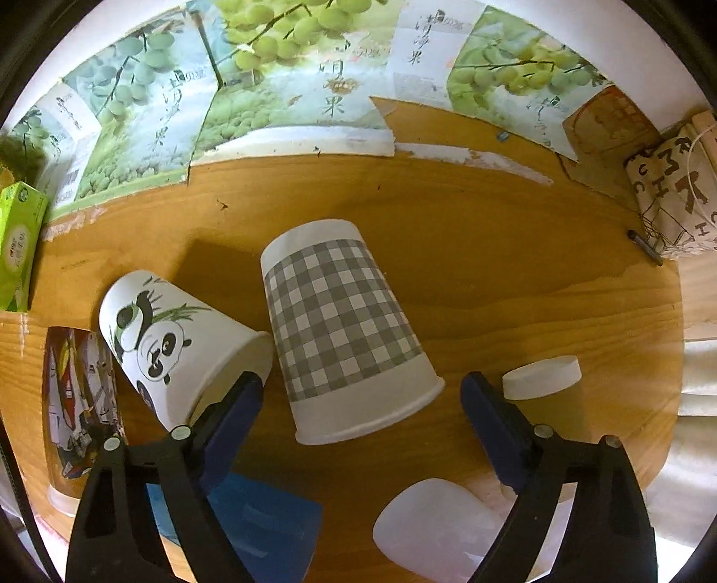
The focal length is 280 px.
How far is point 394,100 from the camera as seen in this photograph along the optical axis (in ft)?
0.597

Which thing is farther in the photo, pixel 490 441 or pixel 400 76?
pixel 400 76

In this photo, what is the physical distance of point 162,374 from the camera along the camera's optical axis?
0.083m

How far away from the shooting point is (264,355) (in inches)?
4.56

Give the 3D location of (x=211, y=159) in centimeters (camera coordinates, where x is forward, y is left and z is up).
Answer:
(15.9, 10.7, 10.1)

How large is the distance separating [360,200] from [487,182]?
10.2 cm

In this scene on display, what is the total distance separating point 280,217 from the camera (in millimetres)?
160

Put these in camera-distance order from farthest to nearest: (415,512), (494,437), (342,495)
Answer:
(342,495)
(415,512)
(494,437)

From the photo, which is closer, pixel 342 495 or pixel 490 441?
pixel 490 441

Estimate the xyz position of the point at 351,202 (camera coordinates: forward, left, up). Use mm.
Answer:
(166, 5, 62)

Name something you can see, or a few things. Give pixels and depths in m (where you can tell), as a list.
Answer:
- blue cup (265, 522): 0.093 m
- panda cup (175, 340): 0.090 m
- wooden table (493, 250): 0.174 m
- grey checked cup (342, 332): 0.097 m
- printed cup (75, 403)
- white cup (434, 520): 0.103 m

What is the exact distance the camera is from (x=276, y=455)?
142 mm

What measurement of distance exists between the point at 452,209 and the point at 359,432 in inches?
5.98

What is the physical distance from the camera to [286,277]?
108 millimetres

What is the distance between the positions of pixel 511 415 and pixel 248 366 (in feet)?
0.331

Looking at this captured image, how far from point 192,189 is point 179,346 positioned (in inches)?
4.97

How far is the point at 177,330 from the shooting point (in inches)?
3.63

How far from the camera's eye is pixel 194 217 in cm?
15.4
